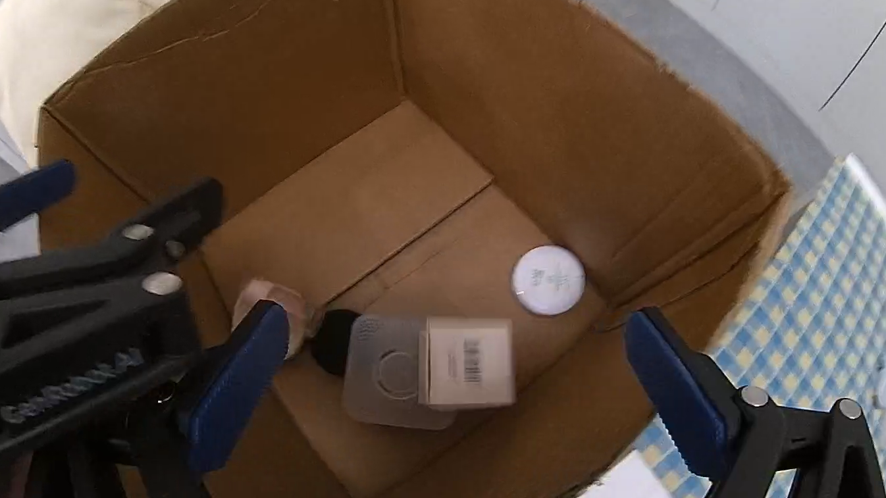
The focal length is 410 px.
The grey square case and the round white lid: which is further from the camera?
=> the round white lid
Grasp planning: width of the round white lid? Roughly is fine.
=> 60 millimetres
